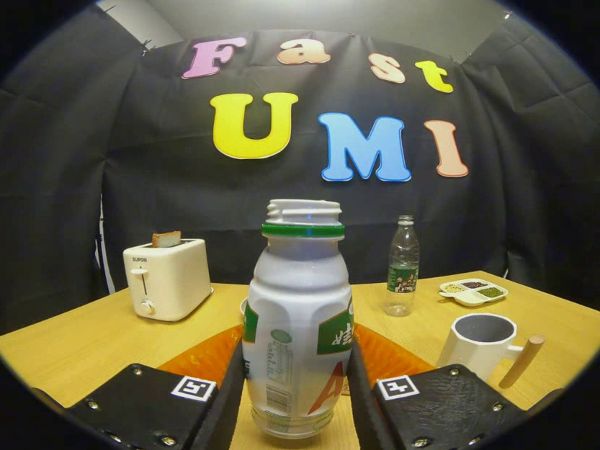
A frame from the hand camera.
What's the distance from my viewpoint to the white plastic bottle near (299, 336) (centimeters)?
9
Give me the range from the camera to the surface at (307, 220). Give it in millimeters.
101
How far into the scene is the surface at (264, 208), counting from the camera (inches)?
30
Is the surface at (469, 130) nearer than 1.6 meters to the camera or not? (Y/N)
Y.
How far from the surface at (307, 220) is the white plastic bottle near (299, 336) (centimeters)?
6
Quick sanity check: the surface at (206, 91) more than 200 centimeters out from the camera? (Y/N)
N.
